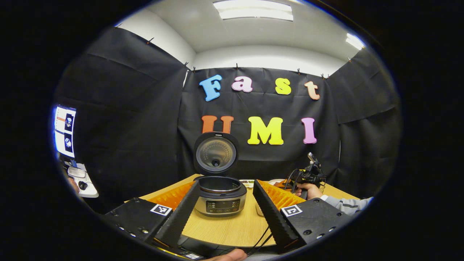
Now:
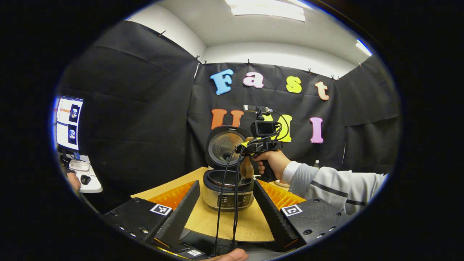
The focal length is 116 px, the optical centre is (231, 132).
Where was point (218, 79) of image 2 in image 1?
[207, 85]
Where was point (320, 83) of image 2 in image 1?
[309, 83]
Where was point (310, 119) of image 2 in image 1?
[301, 119]
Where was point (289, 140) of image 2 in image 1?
[281, 142]
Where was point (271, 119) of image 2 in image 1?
[261, 122]
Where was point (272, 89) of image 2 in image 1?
[261, 92]
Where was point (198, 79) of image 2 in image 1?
[188, 86]
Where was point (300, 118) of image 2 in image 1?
[291, 120]
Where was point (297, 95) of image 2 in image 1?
[287, 97]
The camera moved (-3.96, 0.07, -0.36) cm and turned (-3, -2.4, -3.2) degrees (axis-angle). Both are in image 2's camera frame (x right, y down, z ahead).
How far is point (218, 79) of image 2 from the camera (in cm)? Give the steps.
In image 1: (207, 85)
Lens distortion: too large to triangulate
Depth ≈ 111.3 cm
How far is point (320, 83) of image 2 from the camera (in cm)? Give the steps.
In image 1: (309, 83)
Lens distortion: too large to triangulate
Depth ≈ 90.4 cm
